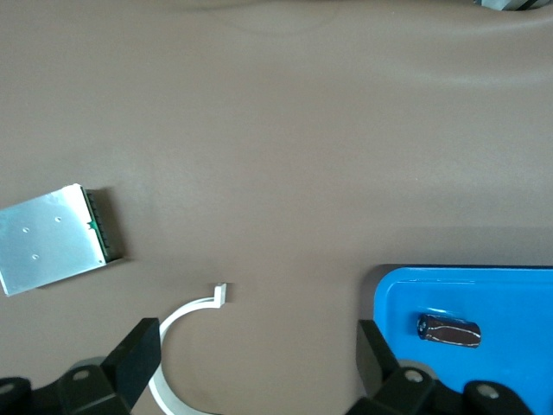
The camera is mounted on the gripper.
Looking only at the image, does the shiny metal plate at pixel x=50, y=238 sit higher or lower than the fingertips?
higher
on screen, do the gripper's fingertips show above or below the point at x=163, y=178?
below
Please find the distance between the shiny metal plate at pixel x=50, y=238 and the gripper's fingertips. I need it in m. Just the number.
0.339
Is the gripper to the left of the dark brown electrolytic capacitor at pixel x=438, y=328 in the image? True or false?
true
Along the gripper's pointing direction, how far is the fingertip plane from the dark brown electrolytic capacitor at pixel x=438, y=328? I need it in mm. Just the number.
209
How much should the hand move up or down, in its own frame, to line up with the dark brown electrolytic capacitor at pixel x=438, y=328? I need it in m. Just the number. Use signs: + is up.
-0.091
